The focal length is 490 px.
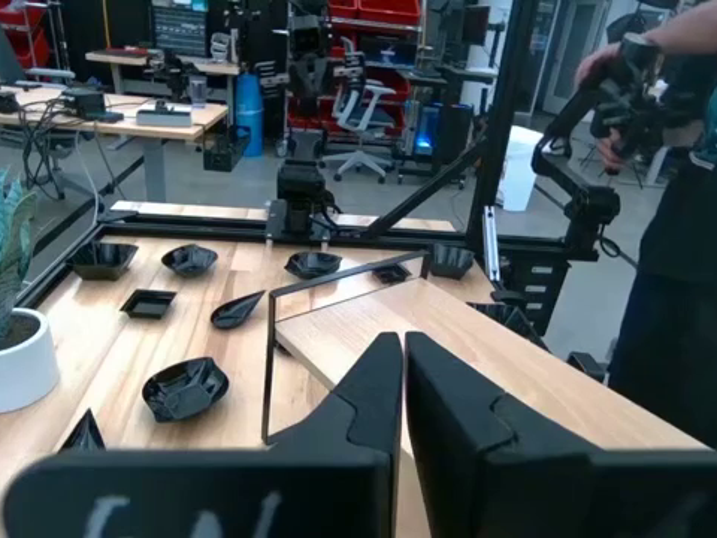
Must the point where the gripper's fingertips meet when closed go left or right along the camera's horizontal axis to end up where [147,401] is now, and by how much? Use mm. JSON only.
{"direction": "left", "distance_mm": 234}

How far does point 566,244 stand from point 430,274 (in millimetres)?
345

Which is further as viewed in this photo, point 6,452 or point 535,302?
point 535,302

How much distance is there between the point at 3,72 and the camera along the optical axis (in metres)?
2.57

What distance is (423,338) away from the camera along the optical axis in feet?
0.32

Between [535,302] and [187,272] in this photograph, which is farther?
[535,302]

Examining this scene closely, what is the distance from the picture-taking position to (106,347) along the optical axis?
0.61 meters

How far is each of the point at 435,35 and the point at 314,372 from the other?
12.804 ft

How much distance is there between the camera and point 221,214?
103.3 centimetres

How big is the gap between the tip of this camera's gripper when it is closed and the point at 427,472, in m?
0.03

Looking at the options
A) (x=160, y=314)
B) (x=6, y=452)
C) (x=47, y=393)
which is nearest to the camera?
(x=6, y=452)

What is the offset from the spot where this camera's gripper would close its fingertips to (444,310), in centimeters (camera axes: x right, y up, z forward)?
(7.7, -2.2, 38.6)

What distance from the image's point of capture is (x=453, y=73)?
347.9 centimetres

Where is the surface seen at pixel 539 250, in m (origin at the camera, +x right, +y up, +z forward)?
(0.377, 0.039, 1.003)

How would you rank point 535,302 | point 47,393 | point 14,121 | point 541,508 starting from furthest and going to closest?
point 14,121 > point 535,302 > point 47,393 > point 541,508

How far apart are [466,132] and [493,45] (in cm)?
68.1

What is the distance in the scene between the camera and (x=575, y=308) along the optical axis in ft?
8.39

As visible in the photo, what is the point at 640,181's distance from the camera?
14.108 feet

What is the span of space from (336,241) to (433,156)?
2993 millimetres

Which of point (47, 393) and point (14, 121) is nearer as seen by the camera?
point (47, 393)

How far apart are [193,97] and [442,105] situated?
74.66 inches

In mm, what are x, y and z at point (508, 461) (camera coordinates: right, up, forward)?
(17, -21, 54)

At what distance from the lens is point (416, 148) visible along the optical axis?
3.80 meters

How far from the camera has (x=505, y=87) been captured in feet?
2.75

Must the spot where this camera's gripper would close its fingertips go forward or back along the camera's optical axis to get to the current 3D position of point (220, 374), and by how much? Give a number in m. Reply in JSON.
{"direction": "forward", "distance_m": 0.445}

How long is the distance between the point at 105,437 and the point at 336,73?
0.63 m

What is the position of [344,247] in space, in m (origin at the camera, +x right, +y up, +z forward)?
(-0.028, 0.042, 0.950)
